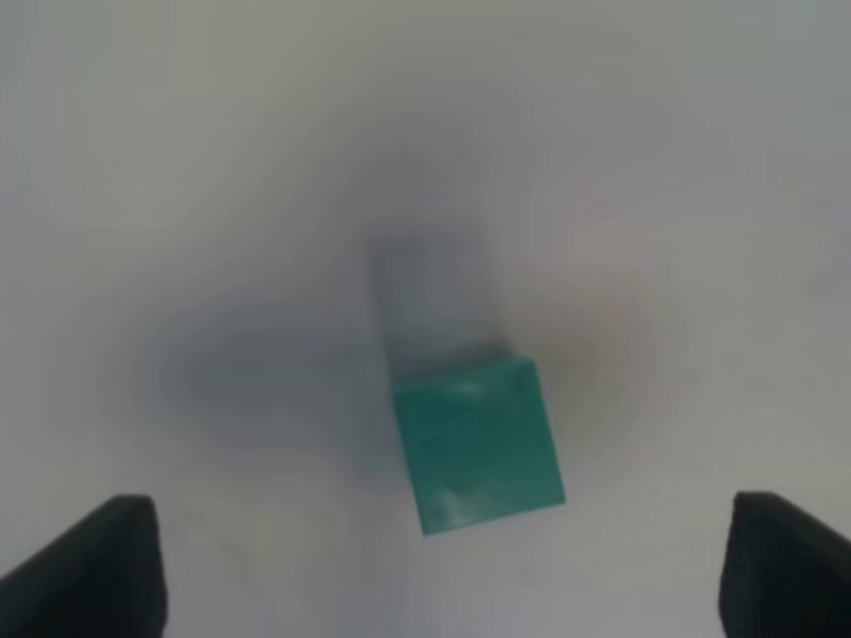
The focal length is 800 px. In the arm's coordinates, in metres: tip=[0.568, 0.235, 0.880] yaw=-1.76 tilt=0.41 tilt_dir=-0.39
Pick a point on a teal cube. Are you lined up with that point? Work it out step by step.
Teal cube: pixel (476, 439)
Where the gripper would land: (413, 430)
Error right in the picture ≈ 0.018 m
Error up in the picture ≈ -0.003 m
Picture right, in the arm's axes = (cos(yaw), sin(yaw)) = (cos(-1.76), sin(-1.76)) = (-0.188, -0.982)
Picture up, in the arm's axes = (-sin(yaw), cos(yaw)) = (0.982, -0.188)
Move = error right × picture right + error up × picture up = 0.018 × (-0.188, -0.982) + (-0.003) × (0.982, -0.188) = (-0.006, -0.017) m
New position = tip + move = (0.568, 0.235) + (-0.006, -0.017) = (0.562, 0.218) m
Distance to move = √((-0.006)² + (-0.017)²) = 0.018 m
Lined up (within 0.02 m)? 0.018 < 0.02, so yes
